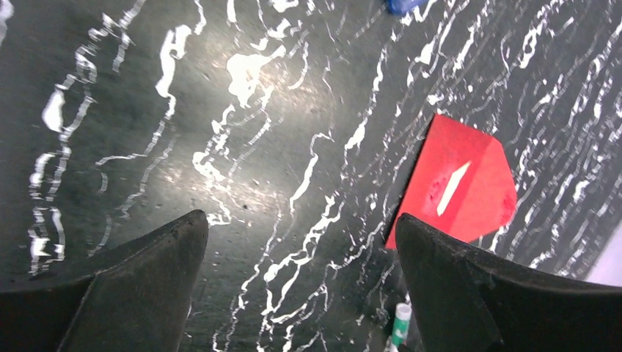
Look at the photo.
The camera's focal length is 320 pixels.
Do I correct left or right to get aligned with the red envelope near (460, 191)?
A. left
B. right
B. right
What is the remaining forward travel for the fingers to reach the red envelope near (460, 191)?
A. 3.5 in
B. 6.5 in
B. 6.5 in
